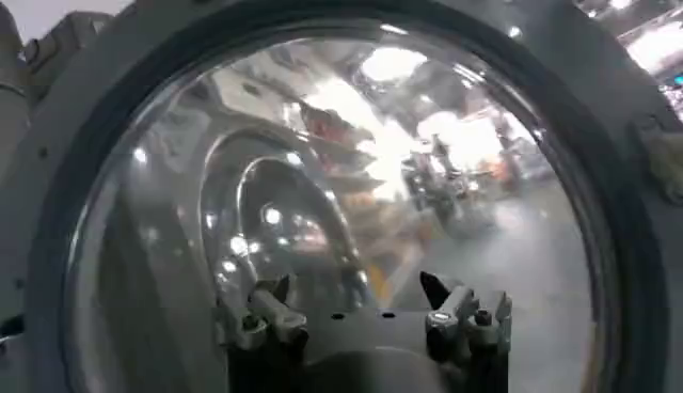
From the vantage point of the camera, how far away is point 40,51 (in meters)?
0.479
